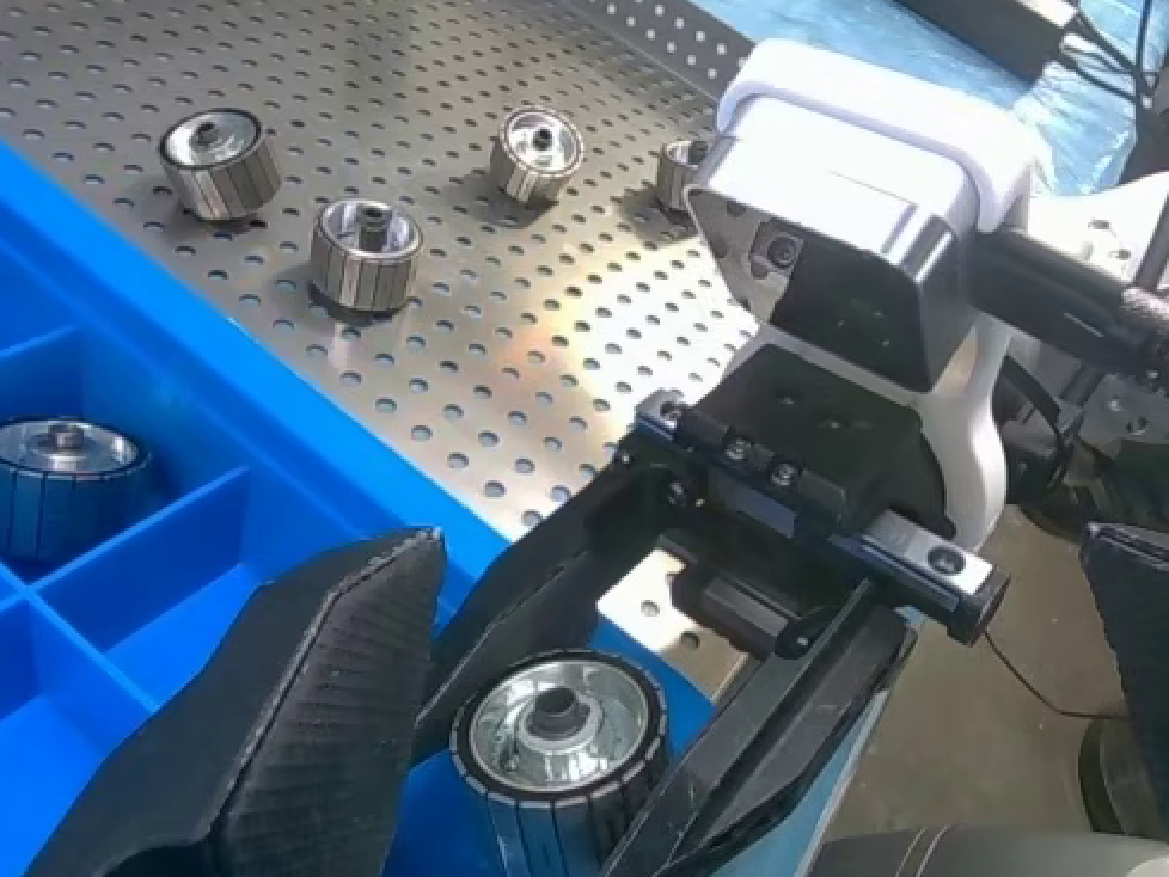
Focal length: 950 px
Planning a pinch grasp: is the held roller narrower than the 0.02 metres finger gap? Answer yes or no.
no

